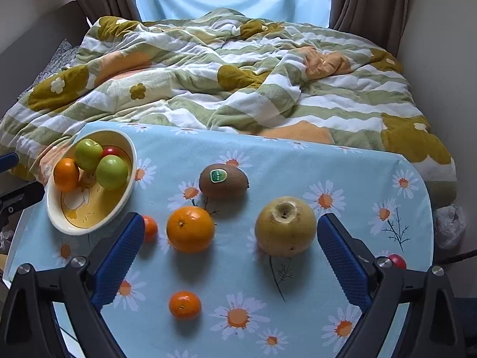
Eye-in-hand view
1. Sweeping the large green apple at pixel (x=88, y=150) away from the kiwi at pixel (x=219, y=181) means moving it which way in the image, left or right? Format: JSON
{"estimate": "left"}
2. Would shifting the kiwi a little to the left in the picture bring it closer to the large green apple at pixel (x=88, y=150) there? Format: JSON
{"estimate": "yes"}
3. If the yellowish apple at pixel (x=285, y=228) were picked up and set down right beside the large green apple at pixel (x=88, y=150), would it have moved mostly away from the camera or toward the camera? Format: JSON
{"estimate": "away from the camera"}
